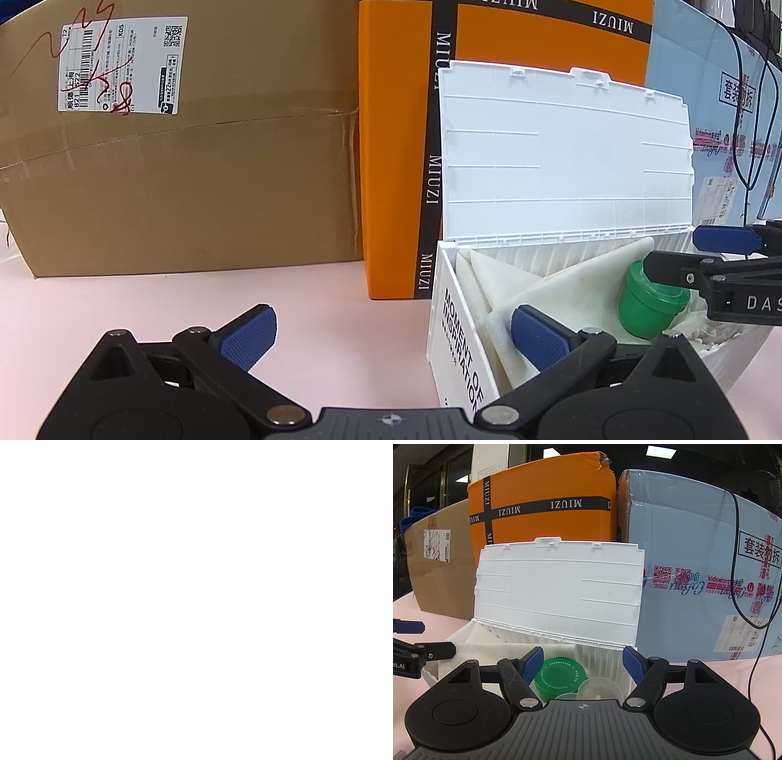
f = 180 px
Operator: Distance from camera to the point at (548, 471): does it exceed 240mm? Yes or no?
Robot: No
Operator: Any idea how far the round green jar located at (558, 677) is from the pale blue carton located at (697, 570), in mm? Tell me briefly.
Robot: Looks like 215mm.
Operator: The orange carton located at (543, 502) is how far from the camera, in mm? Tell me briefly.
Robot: The camera is 178mm from the orange carton located at (543, 502).
